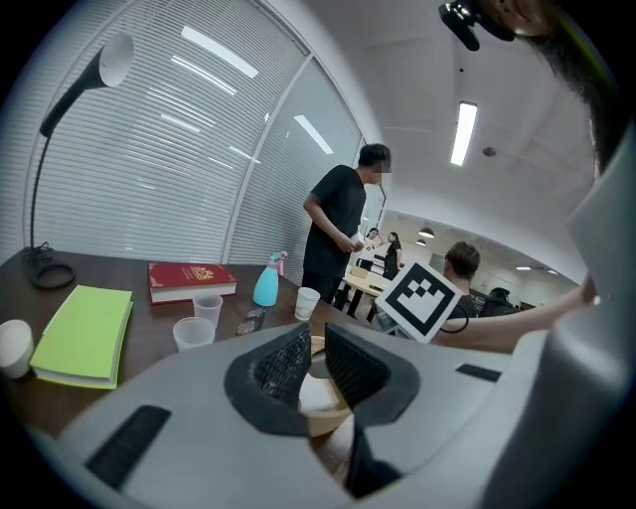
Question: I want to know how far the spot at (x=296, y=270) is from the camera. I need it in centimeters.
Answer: 135.3 centimeters

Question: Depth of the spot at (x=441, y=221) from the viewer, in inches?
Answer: 108.1 inches

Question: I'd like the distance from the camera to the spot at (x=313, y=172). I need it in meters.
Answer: 1.132 meters

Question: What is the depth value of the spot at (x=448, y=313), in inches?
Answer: 4.1 inches

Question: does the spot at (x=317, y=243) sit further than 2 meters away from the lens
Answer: no

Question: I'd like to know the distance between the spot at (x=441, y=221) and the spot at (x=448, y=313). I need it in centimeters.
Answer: 380.6 centimeters

